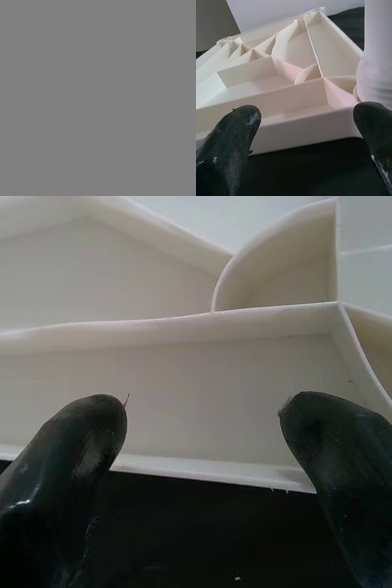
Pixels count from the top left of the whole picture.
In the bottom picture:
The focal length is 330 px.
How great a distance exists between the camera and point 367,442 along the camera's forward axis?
0.068 meters

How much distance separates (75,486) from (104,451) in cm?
2.2

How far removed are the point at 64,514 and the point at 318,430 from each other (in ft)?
0.197

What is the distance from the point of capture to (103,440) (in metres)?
0.086

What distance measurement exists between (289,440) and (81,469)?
0.060 m

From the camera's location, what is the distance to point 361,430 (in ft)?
0.224

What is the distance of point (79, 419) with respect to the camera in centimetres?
7.2

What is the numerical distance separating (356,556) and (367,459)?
21 mm

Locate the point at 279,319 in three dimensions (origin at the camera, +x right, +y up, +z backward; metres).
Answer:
(0.028, 0.024, -0.110)

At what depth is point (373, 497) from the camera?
64 millimetres

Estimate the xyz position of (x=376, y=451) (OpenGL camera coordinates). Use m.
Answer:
(0.035, -0.012, -0.066)

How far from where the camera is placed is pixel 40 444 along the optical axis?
6.3 centimetres

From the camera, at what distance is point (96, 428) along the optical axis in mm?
80

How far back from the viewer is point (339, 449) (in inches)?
2.94

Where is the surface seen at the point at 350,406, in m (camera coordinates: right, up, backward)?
(0.034, -0.003, -0.075)

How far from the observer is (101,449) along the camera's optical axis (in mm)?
85
